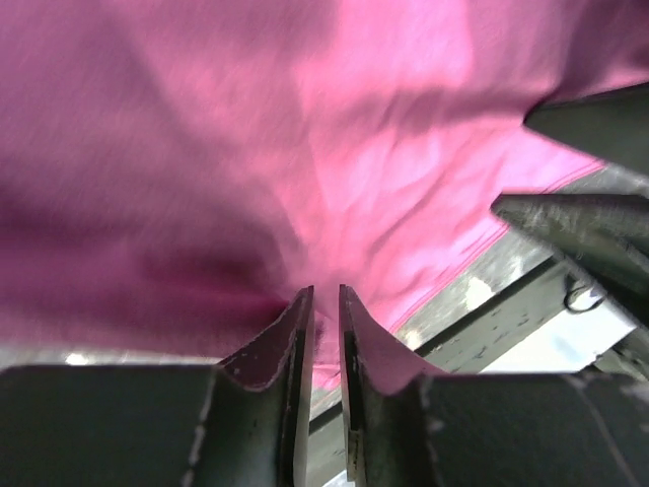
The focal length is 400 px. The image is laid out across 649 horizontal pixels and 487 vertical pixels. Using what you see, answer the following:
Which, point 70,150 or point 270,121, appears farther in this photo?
point 270,121

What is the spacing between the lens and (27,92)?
7.9 centimetres

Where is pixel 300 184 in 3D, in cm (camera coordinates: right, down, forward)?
(-1.0, -2.0, 13.2)

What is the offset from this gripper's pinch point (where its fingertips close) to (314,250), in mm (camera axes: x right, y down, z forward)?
(-4, -17, 8)

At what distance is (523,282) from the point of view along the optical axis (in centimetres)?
31.2

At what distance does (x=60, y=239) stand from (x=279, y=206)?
62 millimetres

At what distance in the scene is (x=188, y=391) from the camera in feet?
0.109

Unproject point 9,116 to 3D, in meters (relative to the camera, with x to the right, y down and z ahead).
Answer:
(-0.065, -0.026, 0.079)

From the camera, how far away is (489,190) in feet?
0.634

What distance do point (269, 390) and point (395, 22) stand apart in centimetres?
10.5

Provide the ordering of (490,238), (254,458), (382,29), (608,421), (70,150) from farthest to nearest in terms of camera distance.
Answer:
(490,238) > (382,29) > (70,150) > (254,458) > (608,421)

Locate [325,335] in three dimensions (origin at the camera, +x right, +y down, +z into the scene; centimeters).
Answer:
(-0.3, 4.6, 20.3)

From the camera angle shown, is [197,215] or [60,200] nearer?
[60,200]

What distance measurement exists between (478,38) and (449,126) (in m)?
0.031

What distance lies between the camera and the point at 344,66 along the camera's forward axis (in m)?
0.111

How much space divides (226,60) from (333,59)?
3.0 cm

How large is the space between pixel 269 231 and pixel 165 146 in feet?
0.153

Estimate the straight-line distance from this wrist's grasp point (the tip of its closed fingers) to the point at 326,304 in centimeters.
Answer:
3.7

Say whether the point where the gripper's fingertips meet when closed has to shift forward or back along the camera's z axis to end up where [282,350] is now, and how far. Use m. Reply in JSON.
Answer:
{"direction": "back", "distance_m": 0.062}

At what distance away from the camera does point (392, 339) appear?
0.097m

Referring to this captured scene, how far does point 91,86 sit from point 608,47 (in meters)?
0.190

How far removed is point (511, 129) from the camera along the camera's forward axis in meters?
0.171

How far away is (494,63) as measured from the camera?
14.1cm

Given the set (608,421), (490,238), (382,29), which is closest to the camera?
(608,421)

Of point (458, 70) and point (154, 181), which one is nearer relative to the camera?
point (154, 181)

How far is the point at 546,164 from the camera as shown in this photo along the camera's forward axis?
0.206 m

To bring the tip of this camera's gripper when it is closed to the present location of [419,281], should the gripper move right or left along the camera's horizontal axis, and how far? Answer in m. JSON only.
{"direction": "right", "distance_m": 0.050}
